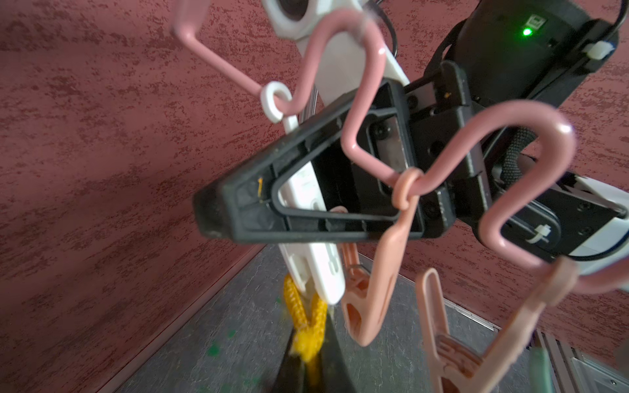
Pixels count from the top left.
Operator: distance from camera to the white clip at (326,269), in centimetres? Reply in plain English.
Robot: In camera coordinates, the white clip at (326,269) has a depth of 8.2 cm.
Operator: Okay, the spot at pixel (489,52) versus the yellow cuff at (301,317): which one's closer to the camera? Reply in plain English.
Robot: The nearer to the camera, of the spot at pixel (489,52) and the yellow cuff at (301,317), is the yellow cuff at (301,317).
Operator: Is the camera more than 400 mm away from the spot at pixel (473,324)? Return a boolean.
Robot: True
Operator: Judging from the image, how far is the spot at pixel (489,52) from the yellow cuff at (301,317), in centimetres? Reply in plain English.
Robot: The distance from the spot at pixel (489,52) to the yellow cuff at (301,317) is 16.6 cm.
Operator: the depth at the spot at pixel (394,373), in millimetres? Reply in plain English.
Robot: Seen from the camera, the spot at pixel (394,373) lies at a depth of 442 mm.
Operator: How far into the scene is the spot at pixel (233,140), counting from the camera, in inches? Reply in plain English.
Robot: The spot at pixel (233,140) sits 16.6 in from the camera.
